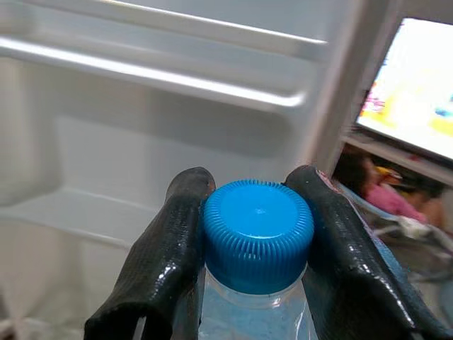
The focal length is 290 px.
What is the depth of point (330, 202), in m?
0.073
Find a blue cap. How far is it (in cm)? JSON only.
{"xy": [258, 222], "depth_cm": 7.0}
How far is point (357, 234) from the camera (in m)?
0.062
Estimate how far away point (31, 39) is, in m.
0.260
